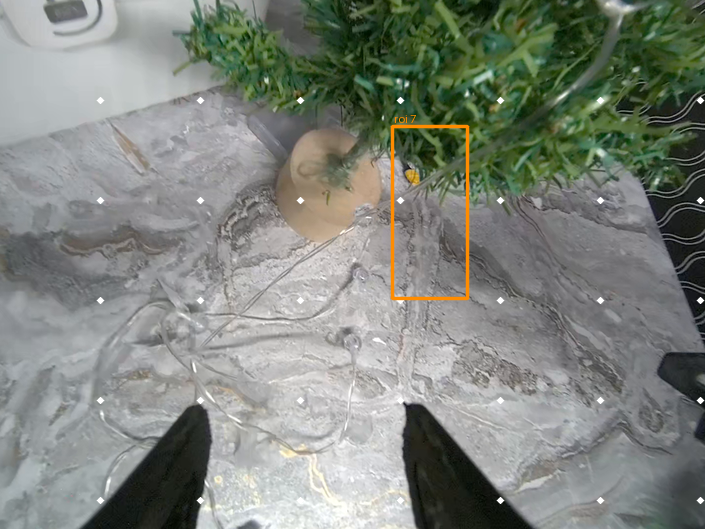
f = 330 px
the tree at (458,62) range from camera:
12.1cm
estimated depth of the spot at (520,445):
39.5cm
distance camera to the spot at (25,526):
19.5cm
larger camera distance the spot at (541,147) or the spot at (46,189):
the spot at (46,189)
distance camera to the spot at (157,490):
6.6cm
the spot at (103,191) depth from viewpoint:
24.9cm
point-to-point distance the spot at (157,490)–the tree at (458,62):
14.6cm
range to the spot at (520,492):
38.1cm
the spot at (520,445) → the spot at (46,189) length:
50.6cm
